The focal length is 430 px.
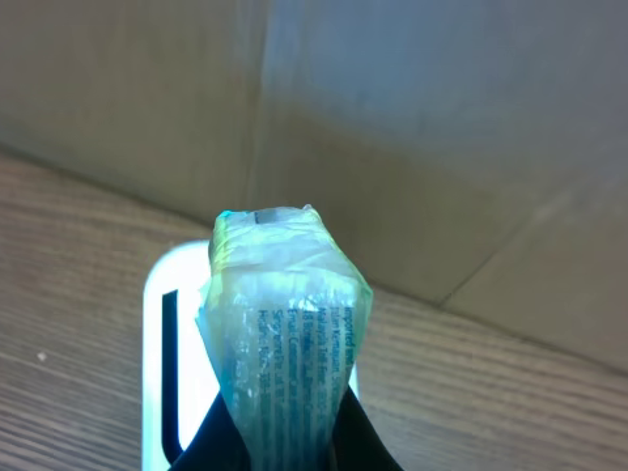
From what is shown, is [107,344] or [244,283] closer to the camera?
[244,283]

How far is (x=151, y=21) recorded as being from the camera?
0.634 feet

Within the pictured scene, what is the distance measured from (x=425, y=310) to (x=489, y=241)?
0.080 metres

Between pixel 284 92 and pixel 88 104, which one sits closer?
pixel 284 92

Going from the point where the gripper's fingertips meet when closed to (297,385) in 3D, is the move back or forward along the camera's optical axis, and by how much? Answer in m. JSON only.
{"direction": "back", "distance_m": 0.028}

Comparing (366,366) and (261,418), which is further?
(366,366)

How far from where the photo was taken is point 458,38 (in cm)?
15.8

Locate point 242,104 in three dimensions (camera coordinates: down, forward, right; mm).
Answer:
(-66, 213, -36)

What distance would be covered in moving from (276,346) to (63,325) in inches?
9.05

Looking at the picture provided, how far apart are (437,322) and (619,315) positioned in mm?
101

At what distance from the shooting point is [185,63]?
0.205m

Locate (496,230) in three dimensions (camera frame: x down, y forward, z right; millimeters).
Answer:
(-2, 223, 95)

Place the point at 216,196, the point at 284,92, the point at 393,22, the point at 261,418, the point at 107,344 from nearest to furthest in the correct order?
1. the point at 261,418
2. the point at 393,22
3. the point at 284,92
4. the point at 107,344
5. the point at 216,196

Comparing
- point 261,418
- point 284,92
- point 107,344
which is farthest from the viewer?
point 107,344

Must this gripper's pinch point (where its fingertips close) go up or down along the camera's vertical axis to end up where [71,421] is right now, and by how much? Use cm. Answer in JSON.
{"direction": "down", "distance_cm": 6.4}

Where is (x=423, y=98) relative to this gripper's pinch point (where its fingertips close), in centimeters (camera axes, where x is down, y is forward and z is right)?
(-9.2, 8.5, 4.9)

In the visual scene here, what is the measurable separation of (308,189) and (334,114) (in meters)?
0.055

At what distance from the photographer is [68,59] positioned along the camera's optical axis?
8.90 inches

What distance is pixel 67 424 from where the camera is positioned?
218mm

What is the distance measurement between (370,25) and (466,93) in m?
0.047

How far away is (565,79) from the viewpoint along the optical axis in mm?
157

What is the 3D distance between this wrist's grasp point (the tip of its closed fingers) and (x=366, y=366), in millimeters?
179

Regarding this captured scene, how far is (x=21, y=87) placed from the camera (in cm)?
25.4

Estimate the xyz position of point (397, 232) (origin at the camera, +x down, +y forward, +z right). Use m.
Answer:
(-0.002, 0.248, 0.048)

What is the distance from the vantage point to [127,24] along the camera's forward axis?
198 millimetres

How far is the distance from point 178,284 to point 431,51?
0.460 ft

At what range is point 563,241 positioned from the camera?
21.5cm
